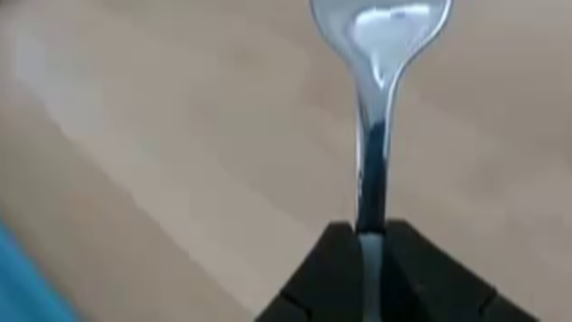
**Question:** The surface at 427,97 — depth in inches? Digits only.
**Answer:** 12.3

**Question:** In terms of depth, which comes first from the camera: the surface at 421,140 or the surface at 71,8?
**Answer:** surface at 421,140

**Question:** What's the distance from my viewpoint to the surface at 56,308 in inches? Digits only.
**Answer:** 11.5

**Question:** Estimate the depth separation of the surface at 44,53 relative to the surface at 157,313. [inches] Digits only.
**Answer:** 7.3

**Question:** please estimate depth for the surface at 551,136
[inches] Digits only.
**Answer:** 10.8

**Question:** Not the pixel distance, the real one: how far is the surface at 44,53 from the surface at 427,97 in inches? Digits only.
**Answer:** 12.4

